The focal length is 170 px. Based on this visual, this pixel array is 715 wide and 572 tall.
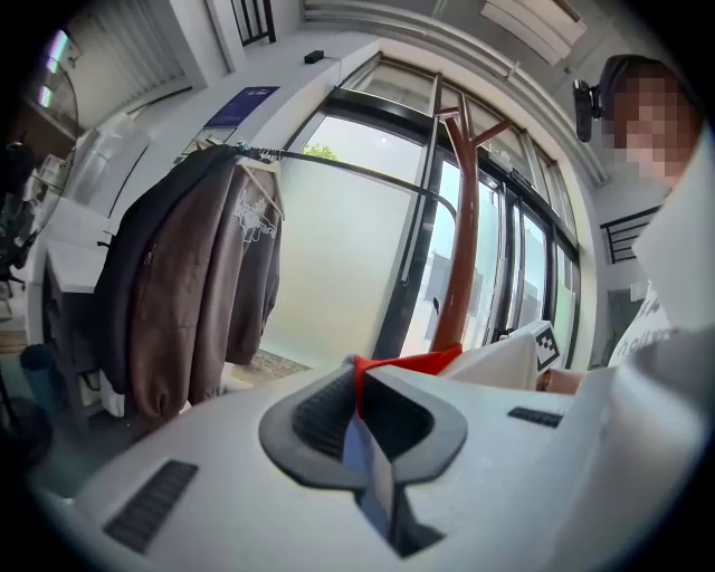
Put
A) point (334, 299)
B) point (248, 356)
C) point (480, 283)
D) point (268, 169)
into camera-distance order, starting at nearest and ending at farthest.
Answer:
1. point (268, 169)
2. point (248, 356)
3. point (334, 299)
4. point (480, 283)

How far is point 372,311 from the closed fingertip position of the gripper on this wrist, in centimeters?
81.8

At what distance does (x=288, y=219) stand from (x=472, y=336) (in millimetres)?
1375

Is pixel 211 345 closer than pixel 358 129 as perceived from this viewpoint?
Yes

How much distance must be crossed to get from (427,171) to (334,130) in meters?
0.78

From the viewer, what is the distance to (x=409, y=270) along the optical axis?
85.6 centimetres

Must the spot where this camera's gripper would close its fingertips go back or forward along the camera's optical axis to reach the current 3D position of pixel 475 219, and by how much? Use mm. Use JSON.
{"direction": "forward", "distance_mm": 68}

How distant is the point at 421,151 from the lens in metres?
1.09

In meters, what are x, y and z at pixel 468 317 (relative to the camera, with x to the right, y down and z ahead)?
(0.750, 0.232, 0.968)

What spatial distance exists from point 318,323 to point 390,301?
39.6 centimetres

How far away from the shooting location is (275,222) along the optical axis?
26.24 inches

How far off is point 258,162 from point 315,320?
2.442 feet

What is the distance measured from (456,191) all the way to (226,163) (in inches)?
54.33

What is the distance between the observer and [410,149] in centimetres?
109.4

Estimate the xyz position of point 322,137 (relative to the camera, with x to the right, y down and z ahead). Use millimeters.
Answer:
(-233, -1075, 1018)

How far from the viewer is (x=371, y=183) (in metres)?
1.01

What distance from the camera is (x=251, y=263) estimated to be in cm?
57.7

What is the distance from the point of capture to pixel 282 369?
84.5cm

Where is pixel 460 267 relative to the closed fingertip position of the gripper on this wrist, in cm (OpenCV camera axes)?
(12.1, -7.1, 7.4)

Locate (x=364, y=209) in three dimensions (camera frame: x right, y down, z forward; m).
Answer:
(0.067, -0.445, 0.979)

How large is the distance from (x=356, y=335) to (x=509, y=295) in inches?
45.52

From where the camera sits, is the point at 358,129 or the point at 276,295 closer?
the point at 276,295

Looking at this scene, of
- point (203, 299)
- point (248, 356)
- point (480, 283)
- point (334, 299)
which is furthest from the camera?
point (480, 283)

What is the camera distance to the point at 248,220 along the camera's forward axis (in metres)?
0.46

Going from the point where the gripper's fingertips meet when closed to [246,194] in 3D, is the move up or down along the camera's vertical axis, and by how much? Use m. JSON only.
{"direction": "up", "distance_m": 0.306}

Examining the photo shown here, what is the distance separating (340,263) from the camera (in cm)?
92.6

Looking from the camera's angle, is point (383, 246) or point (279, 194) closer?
point (279, 194)
